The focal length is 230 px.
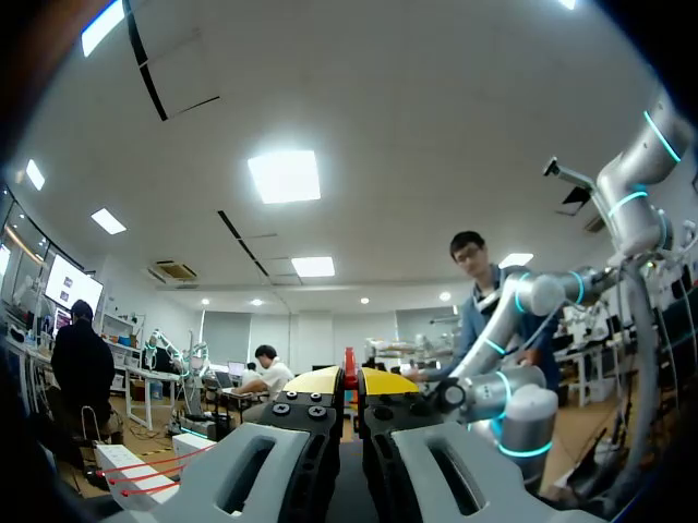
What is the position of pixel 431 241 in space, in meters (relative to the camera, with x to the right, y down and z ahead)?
(1.056, -0.386, 3.027)

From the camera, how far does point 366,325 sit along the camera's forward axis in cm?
507.1

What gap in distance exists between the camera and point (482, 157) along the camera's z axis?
5.537 ft

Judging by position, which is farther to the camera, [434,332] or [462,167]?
[434,332]

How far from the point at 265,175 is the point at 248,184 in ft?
0.890

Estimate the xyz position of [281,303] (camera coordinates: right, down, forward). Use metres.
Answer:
(-1.518, 0.715, 4.668)

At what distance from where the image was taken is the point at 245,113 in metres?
1.266

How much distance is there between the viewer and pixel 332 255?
324.8 cm

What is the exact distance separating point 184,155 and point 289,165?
3.315 feet

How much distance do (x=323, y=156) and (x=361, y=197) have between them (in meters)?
0.632

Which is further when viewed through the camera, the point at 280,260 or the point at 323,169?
the point at 280,260

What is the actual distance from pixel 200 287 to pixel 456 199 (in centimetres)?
466.3

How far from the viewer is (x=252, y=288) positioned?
405.4 centimetres

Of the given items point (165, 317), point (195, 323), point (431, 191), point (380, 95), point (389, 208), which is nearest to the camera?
point (380, 95)

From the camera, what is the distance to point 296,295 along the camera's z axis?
4.337 meters

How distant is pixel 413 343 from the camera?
2046 mm

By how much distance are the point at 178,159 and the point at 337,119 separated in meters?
1.475

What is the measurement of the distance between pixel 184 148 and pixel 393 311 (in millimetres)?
4899

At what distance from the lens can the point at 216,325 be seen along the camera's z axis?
5.282 meters

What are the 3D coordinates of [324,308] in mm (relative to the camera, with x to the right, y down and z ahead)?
(-652, 868, 5014)

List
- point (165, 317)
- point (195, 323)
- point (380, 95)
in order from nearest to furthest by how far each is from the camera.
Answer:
point (380, 95) < point (165, 317) < point (195, 323)

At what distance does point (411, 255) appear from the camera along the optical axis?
3357mm
